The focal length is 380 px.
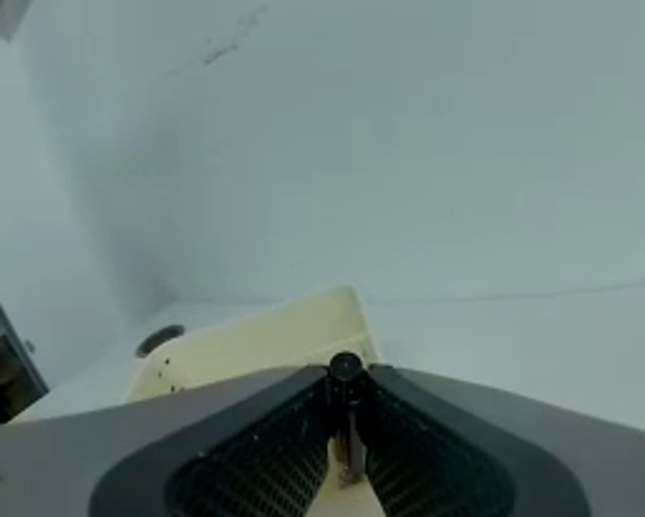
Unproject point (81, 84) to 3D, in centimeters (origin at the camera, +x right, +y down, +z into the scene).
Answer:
(-38.6, -25.7, 50.9)

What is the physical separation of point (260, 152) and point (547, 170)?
0.269m

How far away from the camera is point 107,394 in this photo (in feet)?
1.327

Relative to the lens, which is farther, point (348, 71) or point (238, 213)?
point (238, 213)

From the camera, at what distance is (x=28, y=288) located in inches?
26.60

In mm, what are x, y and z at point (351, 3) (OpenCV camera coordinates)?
(20, -198, 255)

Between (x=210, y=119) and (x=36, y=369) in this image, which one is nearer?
(x=210, y=119)

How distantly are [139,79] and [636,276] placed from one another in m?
0.565

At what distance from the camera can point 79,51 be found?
18.77 inches

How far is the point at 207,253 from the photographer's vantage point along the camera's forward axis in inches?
20.16

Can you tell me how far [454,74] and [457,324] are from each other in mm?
203

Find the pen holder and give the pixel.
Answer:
[263,334]

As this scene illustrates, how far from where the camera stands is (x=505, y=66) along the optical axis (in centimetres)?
22.3

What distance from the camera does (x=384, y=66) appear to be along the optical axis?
0.883 ft

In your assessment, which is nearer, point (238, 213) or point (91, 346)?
point (238, 213)

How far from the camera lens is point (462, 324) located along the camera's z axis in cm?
31.0

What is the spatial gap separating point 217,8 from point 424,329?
1.182 ft

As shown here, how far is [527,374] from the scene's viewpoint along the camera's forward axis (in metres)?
0.236
